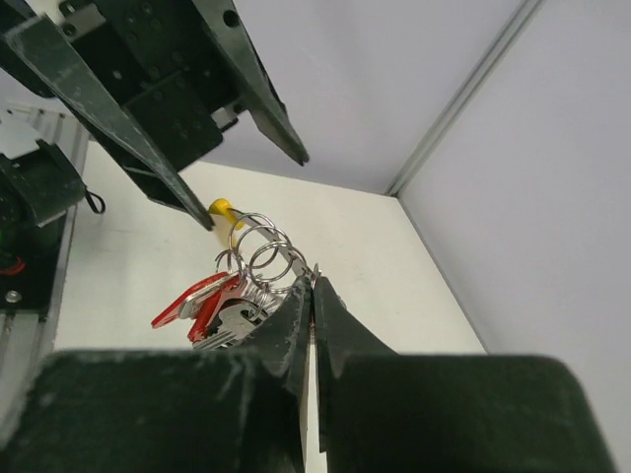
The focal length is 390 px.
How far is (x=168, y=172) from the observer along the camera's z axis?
0.178m

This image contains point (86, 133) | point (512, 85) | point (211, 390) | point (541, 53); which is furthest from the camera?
point (512, 85)

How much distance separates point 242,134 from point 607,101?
2.146 ft

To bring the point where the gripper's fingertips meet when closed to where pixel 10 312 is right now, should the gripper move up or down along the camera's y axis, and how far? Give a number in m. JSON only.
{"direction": "down", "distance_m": 0.065}

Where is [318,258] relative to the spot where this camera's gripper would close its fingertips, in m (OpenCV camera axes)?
(0.005, 0.018, 0.560)

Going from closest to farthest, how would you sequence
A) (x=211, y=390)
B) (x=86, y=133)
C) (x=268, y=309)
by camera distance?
(x=211, y=390), (x=268, y=309), (x=86, y=133)

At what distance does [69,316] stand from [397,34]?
0.716 m

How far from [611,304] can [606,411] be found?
0.530ft

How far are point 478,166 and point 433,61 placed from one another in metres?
0.239

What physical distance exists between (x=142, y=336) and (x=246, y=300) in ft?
1.231

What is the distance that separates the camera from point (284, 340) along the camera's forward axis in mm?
85

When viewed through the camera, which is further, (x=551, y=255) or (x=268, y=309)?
(x=551, y=255)

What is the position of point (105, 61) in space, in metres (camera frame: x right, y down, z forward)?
(-0.109, -0.092, 0.197)

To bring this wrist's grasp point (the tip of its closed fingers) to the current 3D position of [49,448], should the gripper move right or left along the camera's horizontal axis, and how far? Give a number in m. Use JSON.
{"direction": "left", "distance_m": 0.019}

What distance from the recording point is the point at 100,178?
0.612 metres

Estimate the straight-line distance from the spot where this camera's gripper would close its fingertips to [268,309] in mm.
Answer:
21

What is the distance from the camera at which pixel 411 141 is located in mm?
942

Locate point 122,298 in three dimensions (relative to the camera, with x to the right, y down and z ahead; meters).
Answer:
(-0.251, 0.076, 0.493)

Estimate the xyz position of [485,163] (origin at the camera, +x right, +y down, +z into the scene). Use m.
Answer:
(0.356, -0.161, 0.806)

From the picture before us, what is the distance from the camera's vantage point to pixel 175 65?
21.0 cm

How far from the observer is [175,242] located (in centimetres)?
59.0

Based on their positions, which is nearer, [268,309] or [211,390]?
[211,390]

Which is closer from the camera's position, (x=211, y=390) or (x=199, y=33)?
(x=211, y=390)

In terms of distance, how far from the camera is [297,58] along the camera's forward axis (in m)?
0.714

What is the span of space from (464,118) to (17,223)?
83.9 cm

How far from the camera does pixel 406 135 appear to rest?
0.924 m

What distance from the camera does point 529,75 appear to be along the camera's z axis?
0.736 meters
